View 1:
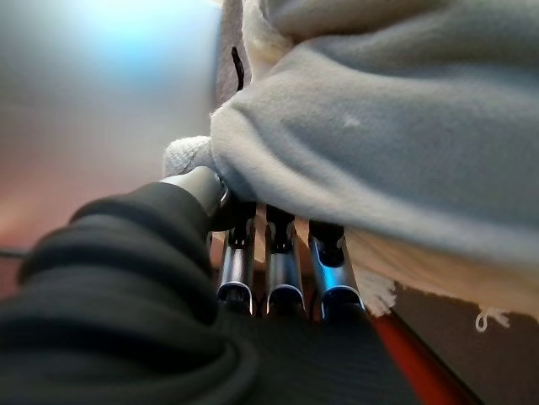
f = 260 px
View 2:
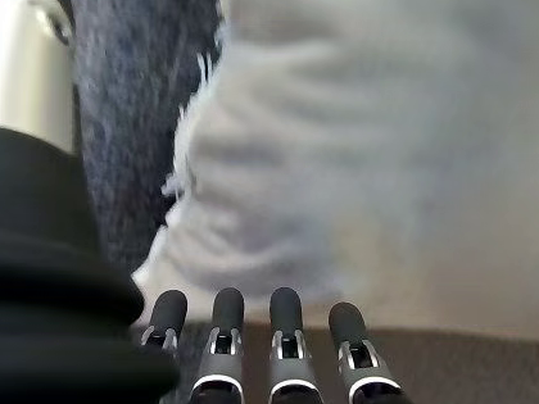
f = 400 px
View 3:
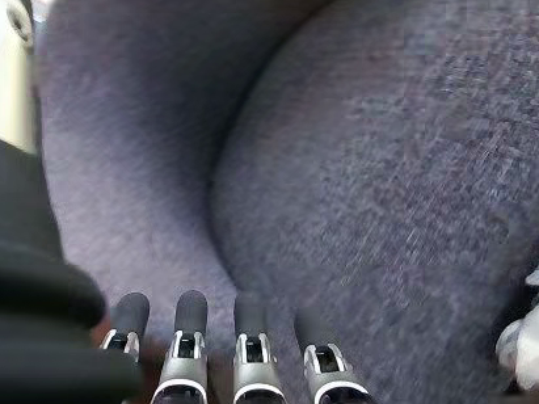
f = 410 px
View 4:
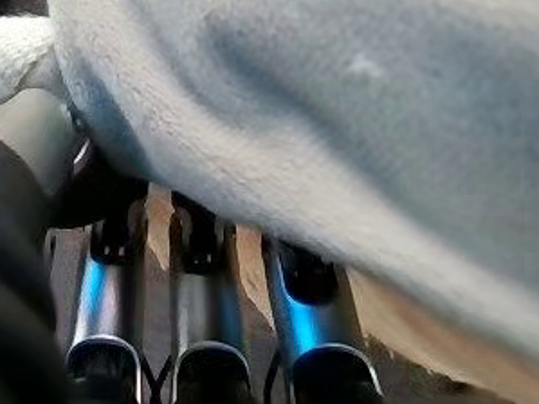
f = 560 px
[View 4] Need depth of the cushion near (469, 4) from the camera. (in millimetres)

approximately 80 millimeters

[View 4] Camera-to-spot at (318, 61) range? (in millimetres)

approximately 82 millimeters

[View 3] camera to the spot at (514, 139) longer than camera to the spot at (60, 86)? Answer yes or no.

no

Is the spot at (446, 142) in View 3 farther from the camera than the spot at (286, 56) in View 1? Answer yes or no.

yes

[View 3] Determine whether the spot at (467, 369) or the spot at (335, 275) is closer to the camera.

the spot at (467, 369)

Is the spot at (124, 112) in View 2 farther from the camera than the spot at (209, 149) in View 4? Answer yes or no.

yes

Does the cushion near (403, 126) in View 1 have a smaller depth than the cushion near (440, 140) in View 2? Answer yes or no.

yes

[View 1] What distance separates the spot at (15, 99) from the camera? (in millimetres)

approximately 638 millimeters

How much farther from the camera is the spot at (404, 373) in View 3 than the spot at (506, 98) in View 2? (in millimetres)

218 millimeters

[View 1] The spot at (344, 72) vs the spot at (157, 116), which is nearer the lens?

the spot at (344, 72)

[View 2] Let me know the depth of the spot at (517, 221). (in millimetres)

approximately 180 millimeters

